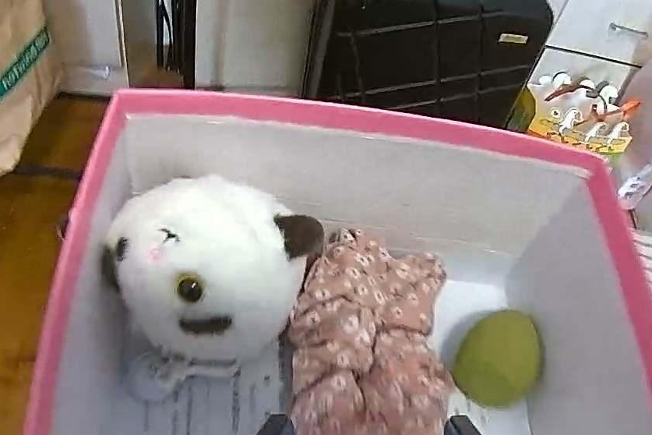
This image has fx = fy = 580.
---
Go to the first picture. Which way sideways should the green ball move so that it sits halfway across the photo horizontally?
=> left
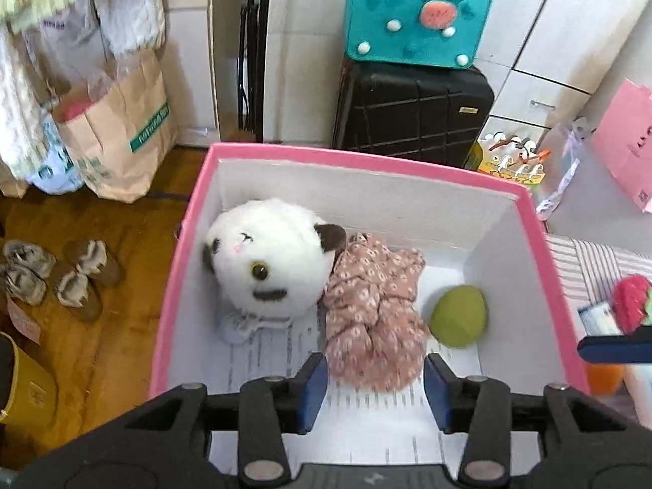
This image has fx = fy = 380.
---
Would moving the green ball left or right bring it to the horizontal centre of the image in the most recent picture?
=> left
